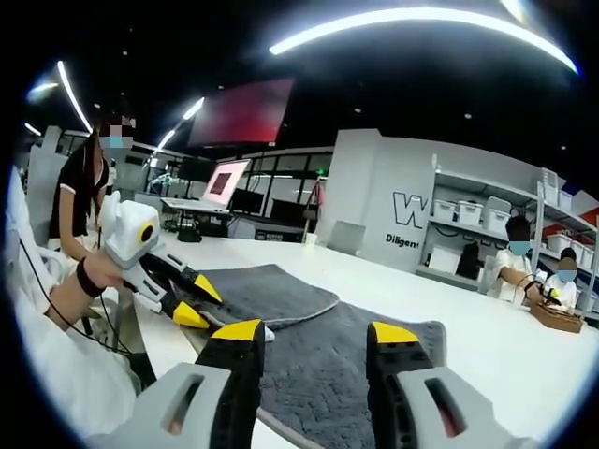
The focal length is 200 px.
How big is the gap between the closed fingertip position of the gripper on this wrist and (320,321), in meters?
0.212

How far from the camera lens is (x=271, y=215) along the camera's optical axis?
4.134 m

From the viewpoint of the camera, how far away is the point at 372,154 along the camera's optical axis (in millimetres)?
2720

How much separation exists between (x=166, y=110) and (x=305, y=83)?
10.997ft

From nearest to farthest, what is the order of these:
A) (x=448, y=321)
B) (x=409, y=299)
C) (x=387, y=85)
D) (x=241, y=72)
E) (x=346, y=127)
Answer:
(x=448, y=321), (x=409, y=299), (x=387, y=85), (x=241, y=72), (x=346, y=127)

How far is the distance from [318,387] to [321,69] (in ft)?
8.983

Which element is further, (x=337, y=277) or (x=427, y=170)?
(x=427, y=170)

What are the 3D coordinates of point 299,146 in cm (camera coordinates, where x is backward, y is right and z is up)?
(-429.0, -26.3, 203.6)

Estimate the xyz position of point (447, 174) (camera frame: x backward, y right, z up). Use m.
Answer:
(-1.767, 1.547, 0.670)

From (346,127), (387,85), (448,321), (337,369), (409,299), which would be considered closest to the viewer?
(337,369)

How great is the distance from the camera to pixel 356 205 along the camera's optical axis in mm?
2812

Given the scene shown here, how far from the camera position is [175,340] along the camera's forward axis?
17.0 centimetres

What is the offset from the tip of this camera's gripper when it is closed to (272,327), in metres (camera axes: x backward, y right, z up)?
(-0.137, -0.066, -0.083)

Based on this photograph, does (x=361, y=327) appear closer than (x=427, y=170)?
Yes

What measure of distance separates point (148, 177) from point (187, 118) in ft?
8.086

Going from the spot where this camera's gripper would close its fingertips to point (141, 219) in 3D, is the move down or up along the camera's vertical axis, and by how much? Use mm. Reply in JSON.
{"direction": "up", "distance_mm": 72}

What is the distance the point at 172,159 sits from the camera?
448.1cm

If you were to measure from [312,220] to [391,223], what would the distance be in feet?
3.931

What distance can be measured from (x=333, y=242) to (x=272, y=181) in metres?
2.760

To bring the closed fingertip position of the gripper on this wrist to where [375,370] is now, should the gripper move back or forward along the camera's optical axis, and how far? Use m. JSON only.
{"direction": "back", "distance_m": 0.062}

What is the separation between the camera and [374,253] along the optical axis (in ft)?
9.282

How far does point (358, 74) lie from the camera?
174.0 cm

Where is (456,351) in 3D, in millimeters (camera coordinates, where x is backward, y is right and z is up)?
(-245, 273, -220)

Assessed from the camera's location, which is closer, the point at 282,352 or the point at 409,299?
the point at 282,352

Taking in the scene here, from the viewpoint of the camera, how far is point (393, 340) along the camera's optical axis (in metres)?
0.080

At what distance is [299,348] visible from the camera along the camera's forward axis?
0.230 meters

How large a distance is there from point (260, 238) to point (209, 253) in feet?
6.613
